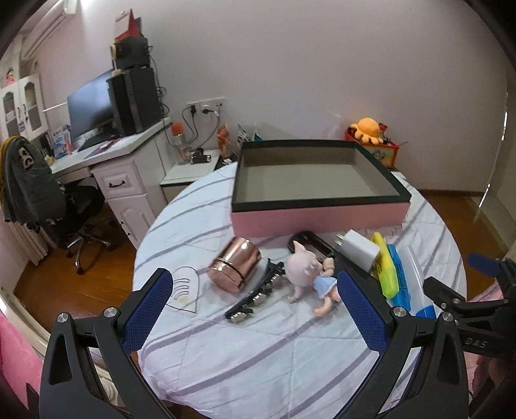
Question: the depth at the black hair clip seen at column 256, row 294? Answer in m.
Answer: approx. 0.200m

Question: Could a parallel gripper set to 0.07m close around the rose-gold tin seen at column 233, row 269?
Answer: yes

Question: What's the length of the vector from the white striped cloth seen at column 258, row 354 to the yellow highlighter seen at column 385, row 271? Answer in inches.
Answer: approx. 6.6in

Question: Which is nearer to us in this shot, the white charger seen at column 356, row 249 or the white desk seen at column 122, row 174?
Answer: the white charger

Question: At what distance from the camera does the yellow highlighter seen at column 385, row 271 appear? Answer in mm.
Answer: approx. 187mm

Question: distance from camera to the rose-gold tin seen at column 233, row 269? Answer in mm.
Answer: approx. 201mm

